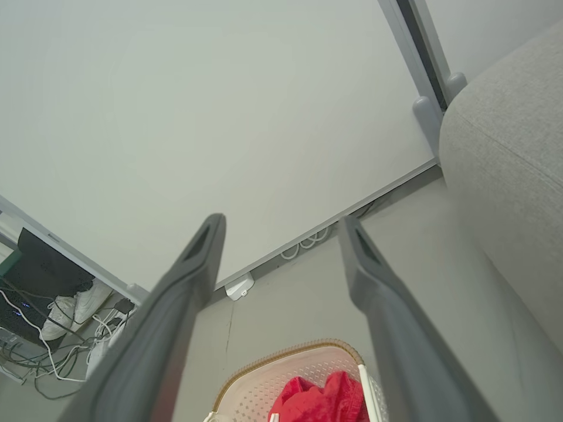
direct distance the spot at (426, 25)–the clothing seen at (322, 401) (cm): 70.1
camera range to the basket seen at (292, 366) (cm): 50.6
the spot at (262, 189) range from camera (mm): 734
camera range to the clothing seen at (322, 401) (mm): 427
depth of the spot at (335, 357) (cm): 46.8
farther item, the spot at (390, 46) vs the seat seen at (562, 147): spot at (390, 46)
